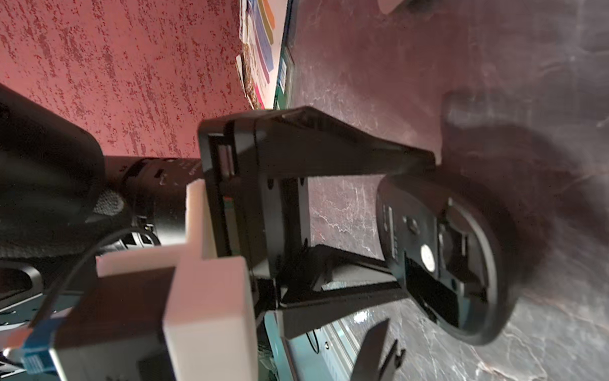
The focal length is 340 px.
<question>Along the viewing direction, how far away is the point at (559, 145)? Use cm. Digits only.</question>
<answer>10.6</answer>
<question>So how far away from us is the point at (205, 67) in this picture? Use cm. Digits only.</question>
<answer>68.9</answer>
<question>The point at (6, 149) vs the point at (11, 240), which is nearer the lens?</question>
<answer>point at (6, 149)</answer>
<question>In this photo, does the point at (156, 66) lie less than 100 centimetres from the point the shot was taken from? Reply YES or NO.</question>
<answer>YES</answer>
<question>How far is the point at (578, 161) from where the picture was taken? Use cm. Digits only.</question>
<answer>9.9</answer>
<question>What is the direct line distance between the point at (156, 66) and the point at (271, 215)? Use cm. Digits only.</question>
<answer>59.7</answer>
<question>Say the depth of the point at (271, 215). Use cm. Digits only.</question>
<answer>16.3</answer>
